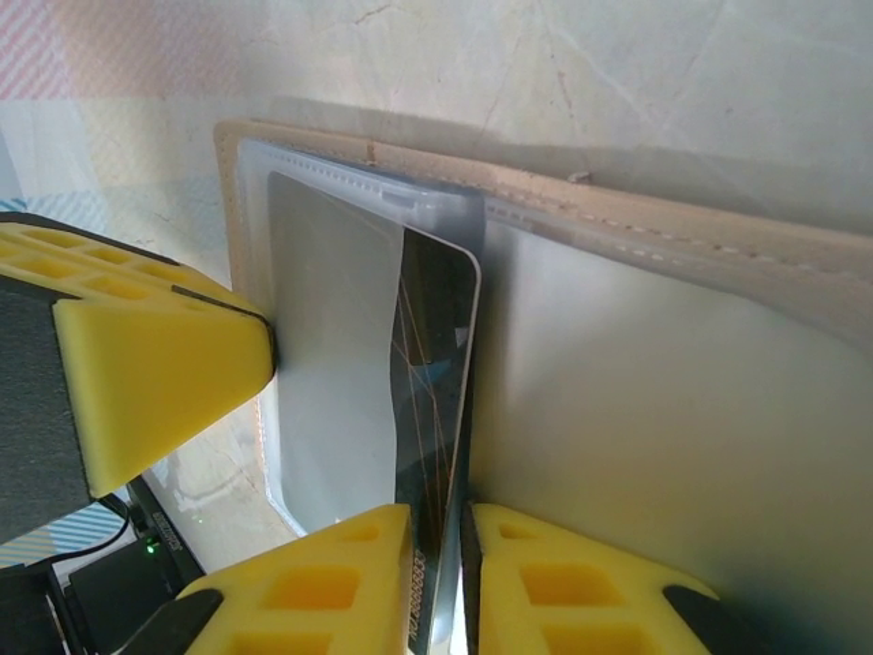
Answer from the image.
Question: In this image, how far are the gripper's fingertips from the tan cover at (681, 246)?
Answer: 6.2 cm.

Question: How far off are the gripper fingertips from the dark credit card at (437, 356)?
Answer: 3.3 cm.

